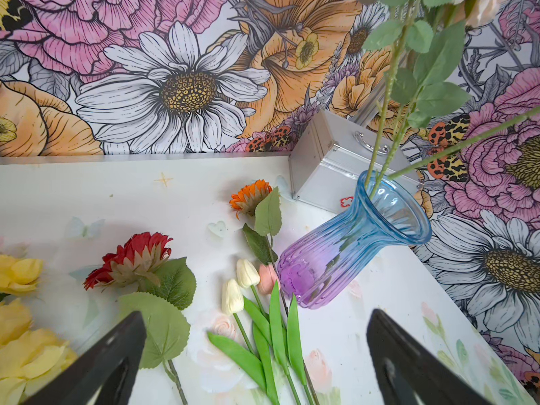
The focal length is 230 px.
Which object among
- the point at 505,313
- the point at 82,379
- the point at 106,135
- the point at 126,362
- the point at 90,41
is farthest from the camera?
the point at 505,313

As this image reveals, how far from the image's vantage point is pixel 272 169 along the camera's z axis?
1.940ft

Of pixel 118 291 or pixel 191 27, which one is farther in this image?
pixel 191 27

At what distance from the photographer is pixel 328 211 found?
0.58 m

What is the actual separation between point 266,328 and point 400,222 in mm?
224

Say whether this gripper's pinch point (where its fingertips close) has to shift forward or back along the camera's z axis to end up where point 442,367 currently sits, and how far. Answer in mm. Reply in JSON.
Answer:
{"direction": "back", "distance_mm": 27}

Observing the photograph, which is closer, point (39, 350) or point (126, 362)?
point (126, 362)

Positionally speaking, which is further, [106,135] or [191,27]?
[106,135]

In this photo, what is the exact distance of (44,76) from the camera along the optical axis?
0.923ft

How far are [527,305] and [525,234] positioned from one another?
0.15 meters

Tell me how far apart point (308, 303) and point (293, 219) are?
0.18 m

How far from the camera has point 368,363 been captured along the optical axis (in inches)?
15.30

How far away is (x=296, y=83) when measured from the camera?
1.695ft

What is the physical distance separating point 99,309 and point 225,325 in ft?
0.51

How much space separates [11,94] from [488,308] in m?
1.02

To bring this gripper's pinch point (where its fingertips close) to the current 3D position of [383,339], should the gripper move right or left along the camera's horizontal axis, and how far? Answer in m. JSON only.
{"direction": "right", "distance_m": 0.047}

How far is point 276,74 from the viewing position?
1.536 feet

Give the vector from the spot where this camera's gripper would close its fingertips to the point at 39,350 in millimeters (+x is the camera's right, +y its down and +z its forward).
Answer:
(-182, 65, 81)

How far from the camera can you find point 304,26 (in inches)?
16.57

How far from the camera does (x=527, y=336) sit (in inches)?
22.02

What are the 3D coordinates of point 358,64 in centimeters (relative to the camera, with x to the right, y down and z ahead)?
(22.2, -32.7, 57.5)

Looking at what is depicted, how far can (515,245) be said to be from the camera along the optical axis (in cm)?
55.0

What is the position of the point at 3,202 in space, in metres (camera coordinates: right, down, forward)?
(-0.348, 0.000, 0.278)

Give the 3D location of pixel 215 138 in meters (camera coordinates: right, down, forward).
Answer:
(-0.129, -0.139, 0.518)

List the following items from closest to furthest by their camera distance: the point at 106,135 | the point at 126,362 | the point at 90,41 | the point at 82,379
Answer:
1. the point at 82,379
2. the point at 126,362
3. the point at 90,41
4. the point at 106,135

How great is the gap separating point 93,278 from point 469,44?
0.87 m

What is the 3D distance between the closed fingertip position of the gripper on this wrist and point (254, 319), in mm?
257
